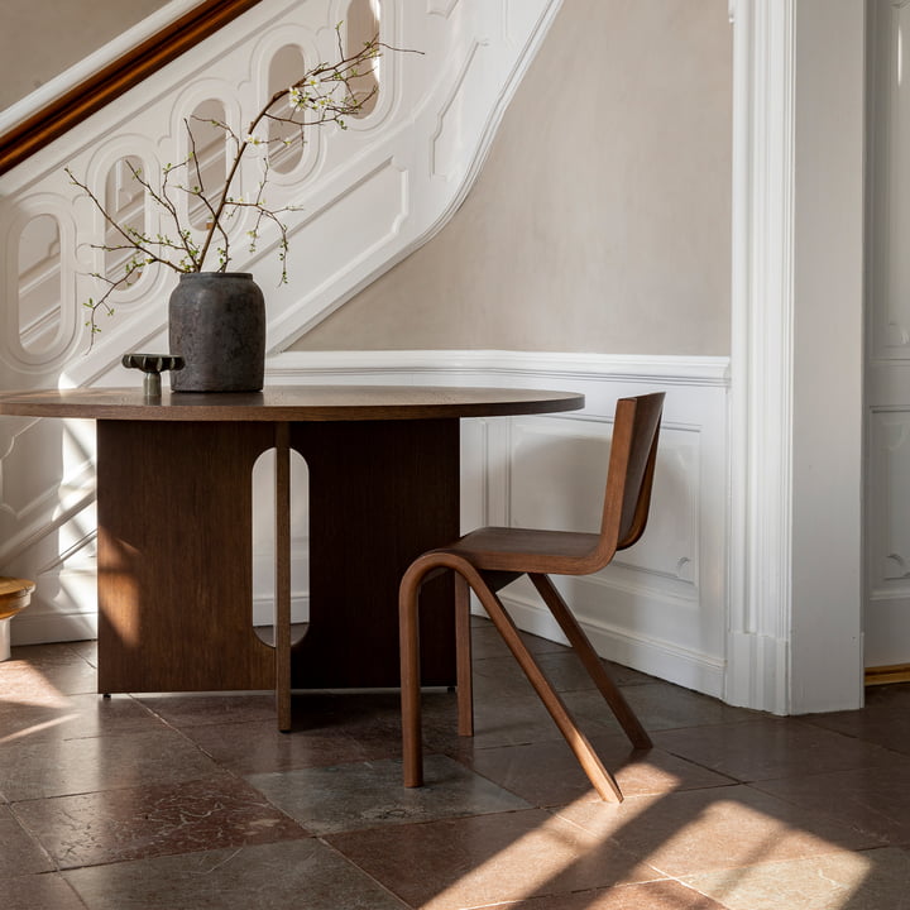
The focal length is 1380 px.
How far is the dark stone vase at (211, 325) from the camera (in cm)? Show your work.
Opposite edges: (217, 272), (217, 393)
Actual size: about 29.6 cm
Size in the image = 393 - 272 = 121 px
Depth = focal length * actual size / size in the image = 1380 * 29.6 / 121 = 337.6 cm
